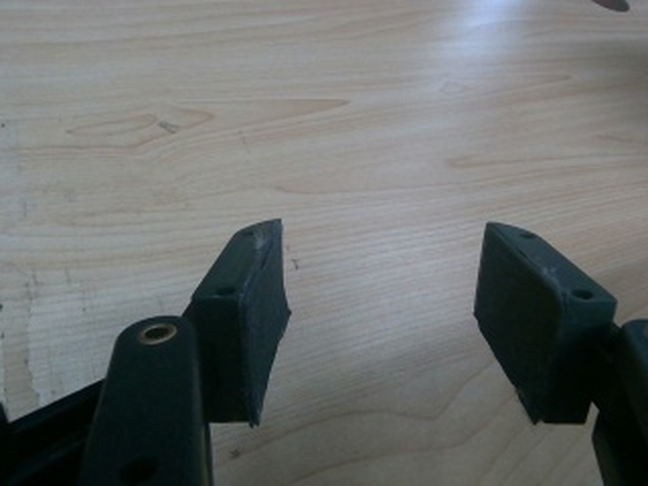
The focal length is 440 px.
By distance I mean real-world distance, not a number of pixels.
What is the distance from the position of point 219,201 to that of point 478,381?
0.405 ft

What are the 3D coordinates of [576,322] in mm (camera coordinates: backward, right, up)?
(-72, 43, -14)

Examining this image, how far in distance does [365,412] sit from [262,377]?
2.76 inches

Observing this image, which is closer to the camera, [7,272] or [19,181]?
[7,272]

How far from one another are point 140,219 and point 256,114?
80 millimetres

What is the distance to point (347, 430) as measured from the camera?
0.463 feet

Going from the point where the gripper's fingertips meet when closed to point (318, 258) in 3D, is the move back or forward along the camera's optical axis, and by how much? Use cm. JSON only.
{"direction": "forward", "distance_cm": 6.4}

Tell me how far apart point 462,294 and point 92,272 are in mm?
141

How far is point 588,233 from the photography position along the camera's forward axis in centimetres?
21.2

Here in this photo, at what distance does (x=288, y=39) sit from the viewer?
258mm

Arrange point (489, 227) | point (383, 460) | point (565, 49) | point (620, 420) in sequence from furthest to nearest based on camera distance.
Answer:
point (565, 49) > point (383, 460) > point (489, 227) > point (620, 420)

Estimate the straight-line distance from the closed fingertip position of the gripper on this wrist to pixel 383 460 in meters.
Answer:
0.068

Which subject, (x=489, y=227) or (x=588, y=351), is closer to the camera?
(x=588, y=351)

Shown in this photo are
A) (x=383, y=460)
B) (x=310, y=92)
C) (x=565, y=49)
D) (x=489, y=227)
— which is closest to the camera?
(x=489, y=227)

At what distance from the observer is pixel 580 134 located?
0.852 ft

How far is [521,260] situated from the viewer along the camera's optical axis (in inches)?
3.37

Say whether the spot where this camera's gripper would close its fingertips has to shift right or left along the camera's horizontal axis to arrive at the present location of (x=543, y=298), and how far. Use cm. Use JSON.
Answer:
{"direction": "right", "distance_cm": 2.5}

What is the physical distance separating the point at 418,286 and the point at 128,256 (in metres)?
0.111

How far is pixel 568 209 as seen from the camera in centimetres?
22.0

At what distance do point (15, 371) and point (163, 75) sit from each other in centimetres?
15.0

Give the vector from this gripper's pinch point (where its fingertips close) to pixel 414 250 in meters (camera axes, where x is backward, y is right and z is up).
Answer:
(-0.075, 0.024, 0.003)

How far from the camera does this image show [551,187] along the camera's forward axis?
0.227m

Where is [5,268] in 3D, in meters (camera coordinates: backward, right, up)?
(-0.151, -0.108, -0.009)

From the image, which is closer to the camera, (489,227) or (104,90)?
(489,227)

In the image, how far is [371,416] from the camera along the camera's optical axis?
0.145 meters

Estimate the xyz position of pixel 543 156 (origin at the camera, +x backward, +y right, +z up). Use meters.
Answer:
(-0.240, 0.123, 0.048)

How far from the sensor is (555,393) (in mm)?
77
